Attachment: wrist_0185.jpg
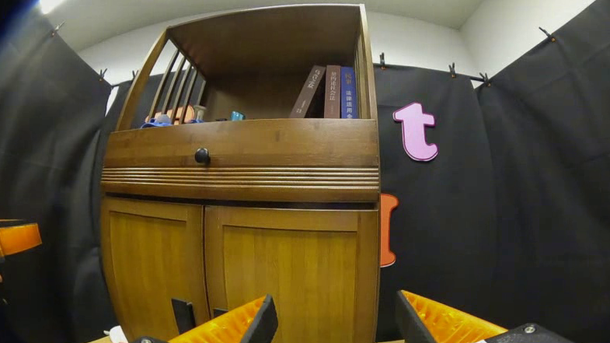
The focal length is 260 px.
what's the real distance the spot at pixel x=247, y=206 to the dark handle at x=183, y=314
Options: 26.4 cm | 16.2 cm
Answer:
26.4 cm
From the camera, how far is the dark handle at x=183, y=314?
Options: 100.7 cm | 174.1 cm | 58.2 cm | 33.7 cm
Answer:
33.7 cm
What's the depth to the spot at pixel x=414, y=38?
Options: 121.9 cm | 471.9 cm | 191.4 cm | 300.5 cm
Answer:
191.4 cm
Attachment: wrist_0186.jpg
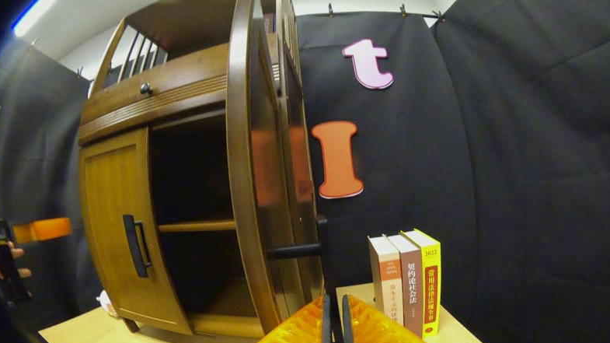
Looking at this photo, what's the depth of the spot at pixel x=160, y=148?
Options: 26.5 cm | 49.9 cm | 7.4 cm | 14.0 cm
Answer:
49.9 cm
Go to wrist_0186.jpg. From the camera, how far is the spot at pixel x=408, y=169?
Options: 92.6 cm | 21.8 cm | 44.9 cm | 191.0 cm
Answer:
92.6 cm
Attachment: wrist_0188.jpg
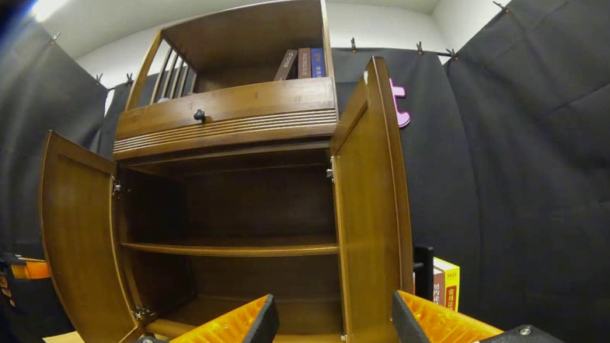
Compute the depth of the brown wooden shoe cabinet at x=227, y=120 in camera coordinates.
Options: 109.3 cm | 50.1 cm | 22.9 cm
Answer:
50.1 cm
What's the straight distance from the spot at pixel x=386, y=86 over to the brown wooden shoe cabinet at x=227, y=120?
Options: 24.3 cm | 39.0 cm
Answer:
39.0 cm
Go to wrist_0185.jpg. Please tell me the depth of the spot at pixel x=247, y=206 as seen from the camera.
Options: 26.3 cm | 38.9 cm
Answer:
38.9 cm
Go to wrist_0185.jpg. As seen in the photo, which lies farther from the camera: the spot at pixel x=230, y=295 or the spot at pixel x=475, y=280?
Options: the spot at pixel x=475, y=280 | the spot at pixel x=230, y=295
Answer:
the spot at pixel x=475, y=280
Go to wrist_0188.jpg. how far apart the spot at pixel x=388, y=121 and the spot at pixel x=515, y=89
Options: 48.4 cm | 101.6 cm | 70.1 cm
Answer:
101.6 cm
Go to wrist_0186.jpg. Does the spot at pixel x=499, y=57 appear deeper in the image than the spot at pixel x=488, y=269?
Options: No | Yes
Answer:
No
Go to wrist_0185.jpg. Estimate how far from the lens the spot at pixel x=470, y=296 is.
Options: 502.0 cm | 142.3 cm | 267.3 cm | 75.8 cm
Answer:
75.8 cm
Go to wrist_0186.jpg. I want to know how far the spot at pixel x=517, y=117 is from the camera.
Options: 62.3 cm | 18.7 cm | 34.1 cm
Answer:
62.3 cm
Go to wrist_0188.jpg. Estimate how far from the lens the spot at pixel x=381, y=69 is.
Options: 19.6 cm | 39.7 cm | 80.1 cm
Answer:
19.6 cm
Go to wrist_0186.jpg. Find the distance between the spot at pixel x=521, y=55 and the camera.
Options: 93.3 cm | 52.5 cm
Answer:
52.5 cm
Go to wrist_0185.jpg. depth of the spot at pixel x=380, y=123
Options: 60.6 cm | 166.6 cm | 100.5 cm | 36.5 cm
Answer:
100.5 cm
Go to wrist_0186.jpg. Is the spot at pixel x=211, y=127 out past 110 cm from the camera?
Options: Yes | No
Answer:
No
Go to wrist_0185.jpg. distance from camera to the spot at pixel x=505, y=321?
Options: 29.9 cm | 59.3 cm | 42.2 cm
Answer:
59.3 cm
